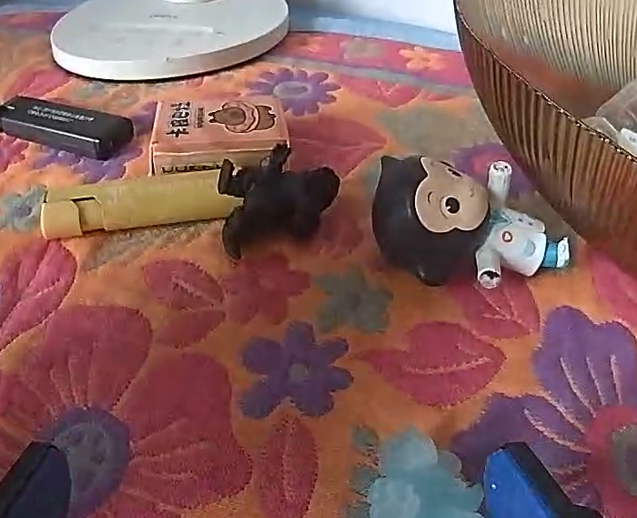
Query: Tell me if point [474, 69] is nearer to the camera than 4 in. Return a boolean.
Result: False
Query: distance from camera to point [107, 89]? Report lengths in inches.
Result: 11.2
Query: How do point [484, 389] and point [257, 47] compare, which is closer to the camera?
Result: point [484, 389]
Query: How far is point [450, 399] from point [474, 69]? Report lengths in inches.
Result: 4.8
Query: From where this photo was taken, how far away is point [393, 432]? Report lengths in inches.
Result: 5.8
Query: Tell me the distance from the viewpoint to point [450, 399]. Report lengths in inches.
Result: 6.2
